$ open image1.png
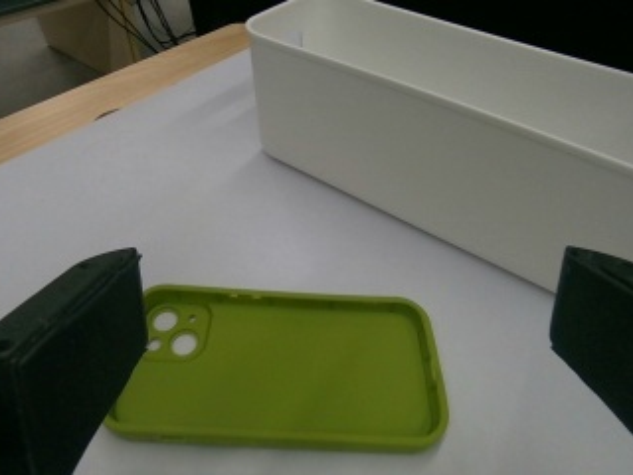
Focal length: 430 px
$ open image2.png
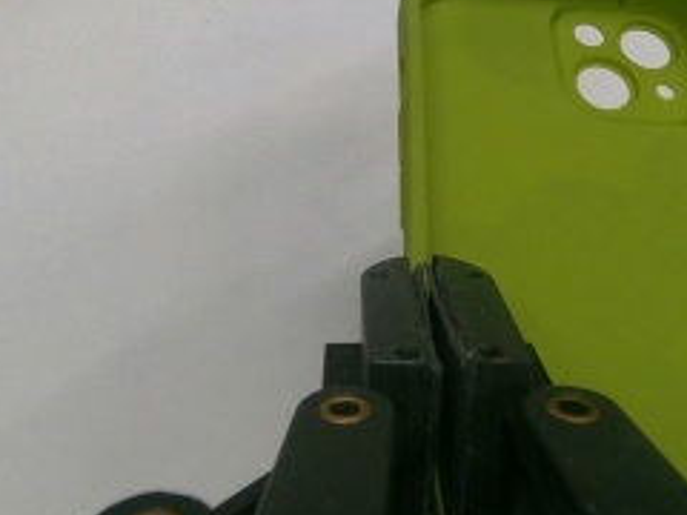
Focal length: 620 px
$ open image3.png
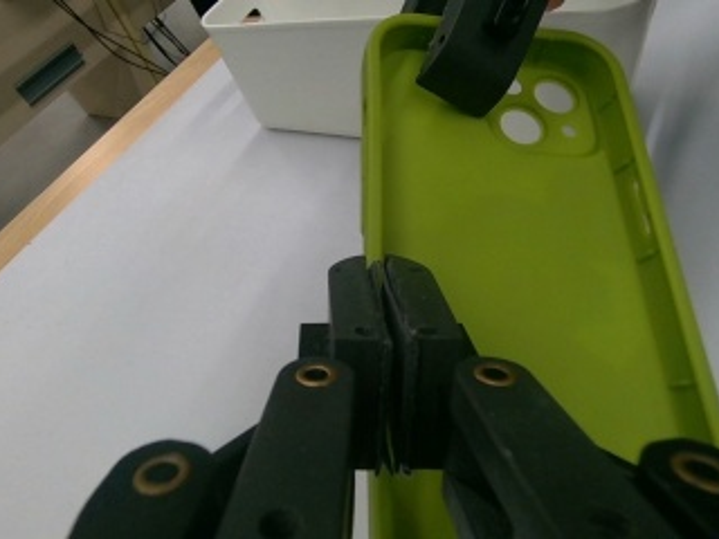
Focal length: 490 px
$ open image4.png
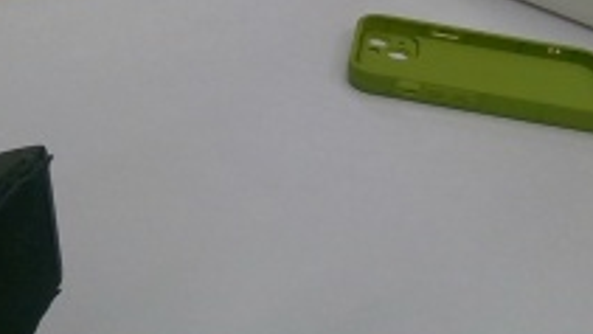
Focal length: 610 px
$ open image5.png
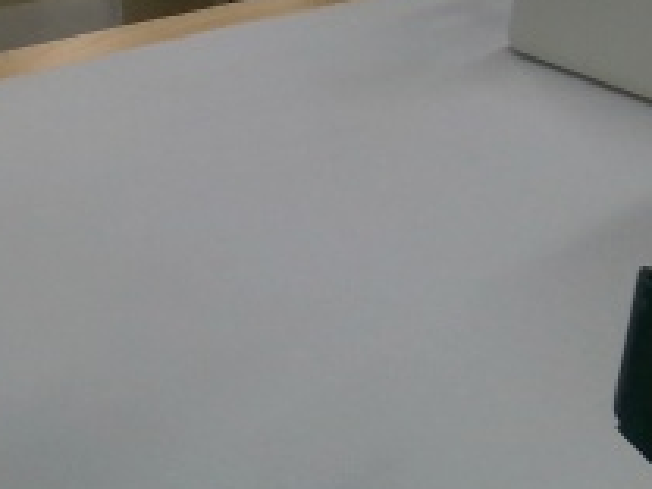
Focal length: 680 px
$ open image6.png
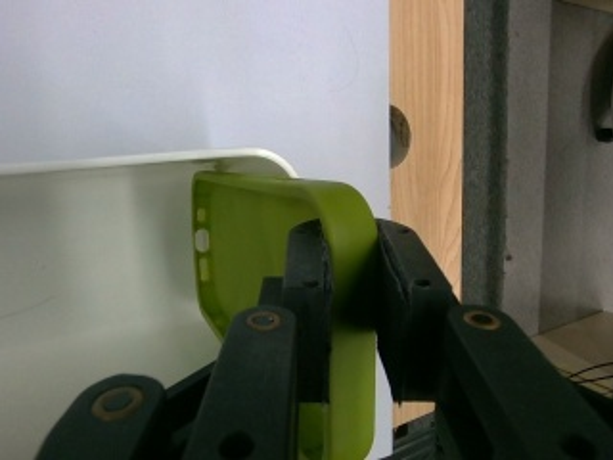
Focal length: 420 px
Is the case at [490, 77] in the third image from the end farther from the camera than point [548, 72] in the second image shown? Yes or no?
Yes.
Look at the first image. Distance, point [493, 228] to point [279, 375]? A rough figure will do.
~0.14 m.
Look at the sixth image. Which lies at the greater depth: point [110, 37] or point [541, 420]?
Point [110, 37].
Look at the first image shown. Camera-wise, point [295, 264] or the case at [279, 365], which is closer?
The case at [279, 365].
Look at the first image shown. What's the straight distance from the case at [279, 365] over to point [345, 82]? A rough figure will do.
~0.15 m.
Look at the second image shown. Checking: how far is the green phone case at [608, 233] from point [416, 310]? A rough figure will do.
~0.05 m.
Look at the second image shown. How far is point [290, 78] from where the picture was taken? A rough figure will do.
~0.25 m.
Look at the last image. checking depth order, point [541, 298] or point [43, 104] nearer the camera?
Point [43, 104].
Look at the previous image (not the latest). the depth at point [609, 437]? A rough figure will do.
~0.22 m.
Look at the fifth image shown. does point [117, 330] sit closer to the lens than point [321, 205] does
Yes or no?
Yes.
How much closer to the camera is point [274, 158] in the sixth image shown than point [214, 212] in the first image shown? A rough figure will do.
0.13 m.
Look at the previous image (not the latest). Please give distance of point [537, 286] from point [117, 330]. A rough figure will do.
~0.16 m.
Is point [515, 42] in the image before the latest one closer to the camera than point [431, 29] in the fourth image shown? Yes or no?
No.
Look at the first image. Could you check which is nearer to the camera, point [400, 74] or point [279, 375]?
Point [279, 375].
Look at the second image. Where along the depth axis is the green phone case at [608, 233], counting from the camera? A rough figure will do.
~0.11 m.
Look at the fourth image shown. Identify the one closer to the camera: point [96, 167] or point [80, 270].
Point [80, 270].
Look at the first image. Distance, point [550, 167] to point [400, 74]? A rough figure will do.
~0.15 m.
